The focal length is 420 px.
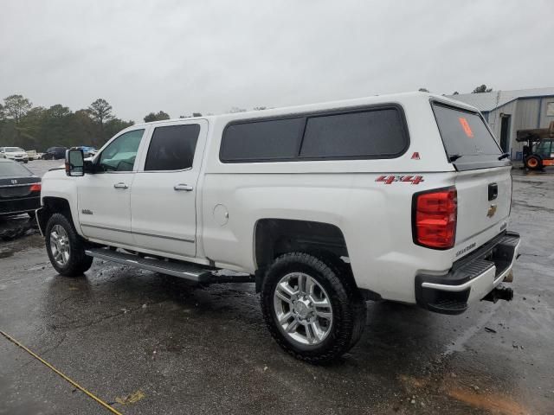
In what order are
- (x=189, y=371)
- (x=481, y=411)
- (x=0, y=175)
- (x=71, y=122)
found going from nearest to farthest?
1. (x=481, y=411)
2. (x=189, y=371)
3. (x=0, y=175)
4. (x=71, y=122)

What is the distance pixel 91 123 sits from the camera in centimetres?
7625

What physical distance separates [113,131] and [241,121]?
75776 millimetres

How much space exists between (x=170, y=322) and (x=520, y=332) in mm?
3273

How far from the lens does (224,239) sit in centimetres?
369

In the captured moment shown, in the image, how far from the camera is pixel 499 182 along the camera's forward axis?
344 centimetres

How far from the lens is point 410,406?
2.73 m

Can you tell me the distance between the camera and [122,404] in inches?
111

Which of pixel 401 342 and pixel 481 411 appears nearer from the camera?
pixel 481 411

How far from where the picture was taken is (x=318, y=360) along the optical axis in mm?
3191

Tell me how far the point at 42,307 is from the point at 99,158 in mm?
1793

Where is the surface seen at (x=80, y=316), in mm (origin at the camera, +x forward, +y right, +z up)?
(4285, -2009, -1122)

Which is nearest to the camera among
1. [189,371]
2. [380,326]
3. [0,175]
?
[189,371]

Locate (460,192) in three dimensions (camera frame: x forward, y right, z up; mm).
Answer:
(2709, 1192, 98)

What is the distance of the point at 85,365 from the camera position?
130 inches

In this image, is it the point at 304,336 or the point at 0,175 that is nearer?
the point at 304,336

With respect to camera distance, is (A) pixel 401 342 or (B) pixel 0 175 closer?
(A) pixel 401 342

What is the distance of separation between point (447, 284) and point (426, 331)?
4.73 ft

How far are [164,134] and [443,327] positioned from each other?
337cm

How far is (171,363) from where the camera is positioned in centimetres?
333

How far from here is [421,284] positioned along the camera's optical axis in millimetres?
2658

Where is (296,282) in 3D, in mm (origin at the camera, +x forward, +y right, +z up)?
(3373, 157, -604)

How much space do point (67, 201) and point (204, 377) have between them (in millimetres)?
3400
